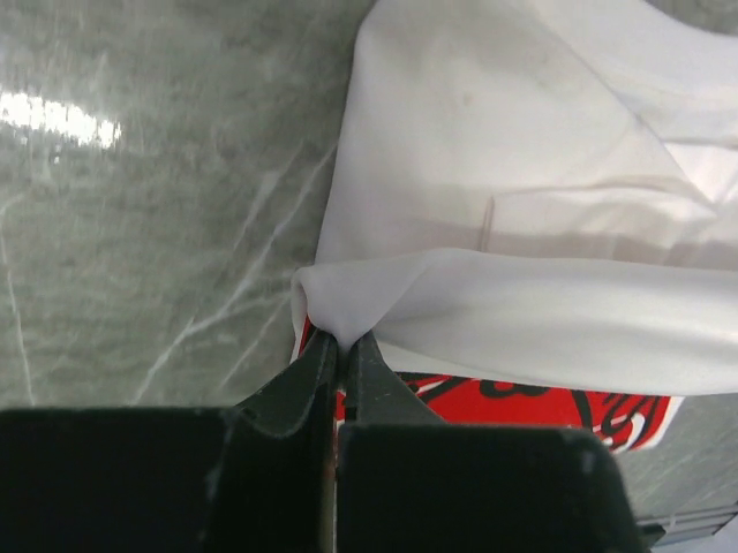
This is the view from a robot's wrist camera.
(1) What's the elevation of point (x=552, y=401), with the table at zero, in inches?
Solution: 1.6 inches
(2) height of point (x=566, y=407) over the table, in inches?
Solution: 1.6 inches
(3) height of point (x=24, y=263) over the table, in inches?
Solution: 0.0 inches
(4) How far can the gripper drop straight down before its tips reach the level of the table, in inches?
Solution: 1.8 inches
